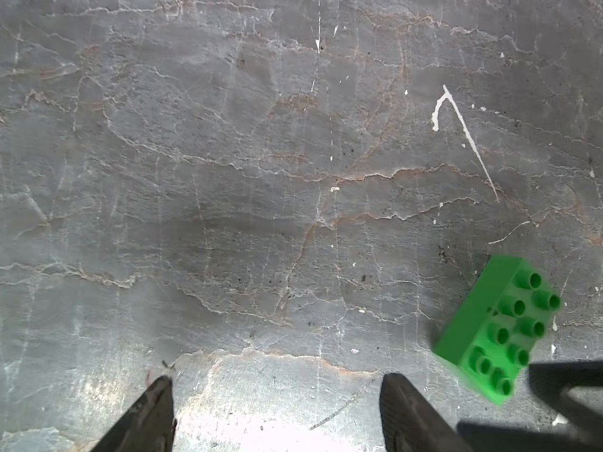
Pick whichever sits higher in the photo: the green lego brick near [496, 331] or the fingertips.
the green lego brick near [496, 331]
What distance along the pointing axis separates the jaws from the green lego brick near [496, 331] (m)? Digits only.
0.054
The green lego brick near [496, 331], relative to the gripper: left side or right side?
right
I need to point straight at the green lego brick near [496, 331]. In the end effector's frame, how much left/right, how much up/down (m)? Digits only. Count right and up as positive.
(0.106, -0.029)
